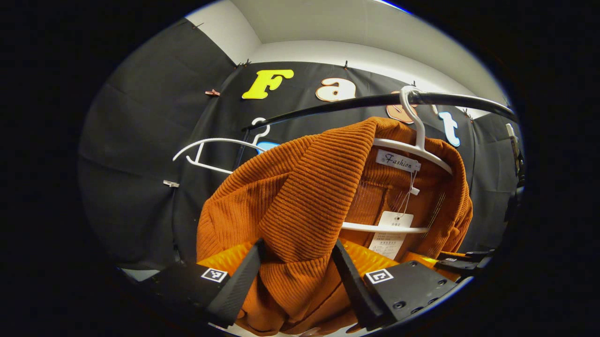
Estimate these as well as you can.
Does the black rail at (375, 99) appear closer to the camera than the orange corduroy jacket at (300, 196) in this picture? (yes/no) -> No
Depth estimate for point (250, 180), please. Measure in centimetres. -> 12.8 cm.
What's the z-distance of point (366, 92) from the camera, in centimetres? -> 68.9 cm from the camera.
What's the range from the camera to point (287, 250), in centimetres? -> 9.7 cm.
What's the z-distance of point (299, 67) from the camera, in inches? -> Looks like 31.4 in.
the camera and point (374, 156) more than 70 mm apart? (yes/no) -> Yes
